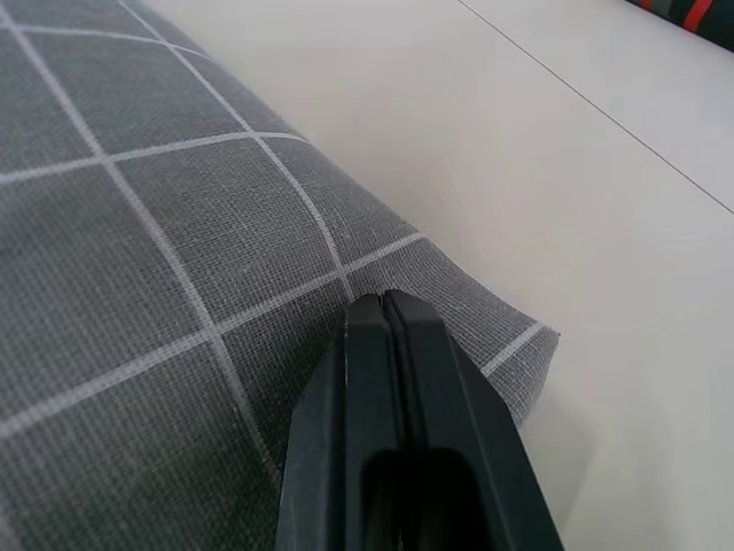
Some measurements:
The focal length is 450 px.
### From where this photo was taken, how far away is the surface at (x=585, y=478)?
about 12.1 cm

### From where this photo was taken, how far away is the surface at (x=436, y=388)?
about 6.3 cm

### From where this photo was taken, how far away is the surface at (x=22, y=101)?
about 9.1 cm

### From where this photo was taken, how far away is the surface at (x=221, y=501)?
about 7.1 cm

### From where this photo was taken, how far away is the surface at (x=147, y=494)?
about 6.7 cm

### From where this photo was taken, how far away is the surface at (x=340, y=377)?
about 6.7 cm

